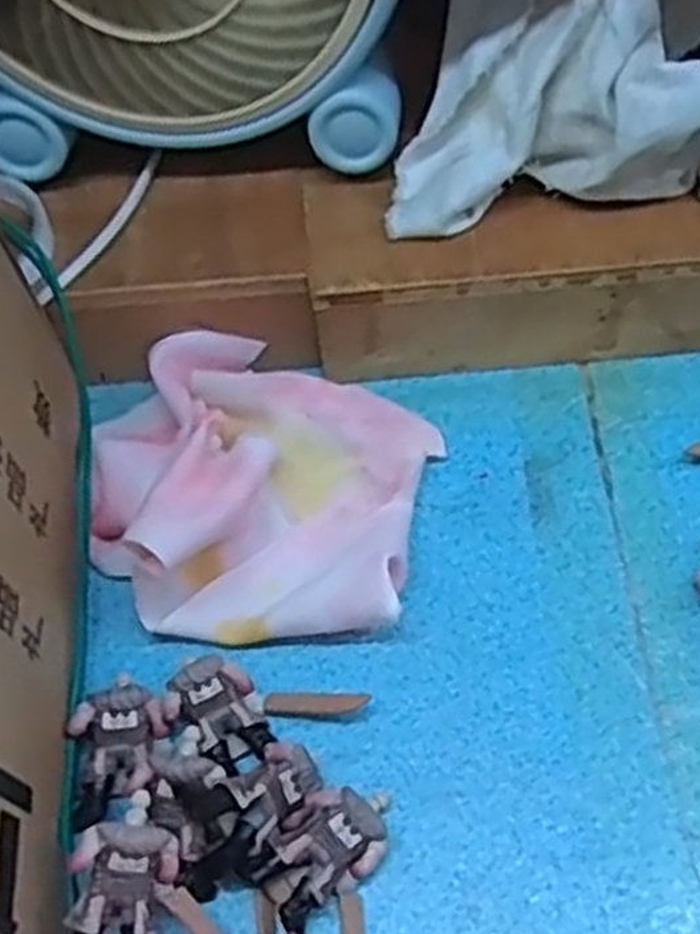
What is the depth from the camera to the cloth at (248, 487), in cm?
44.3
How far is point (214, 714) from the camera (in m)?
0.393
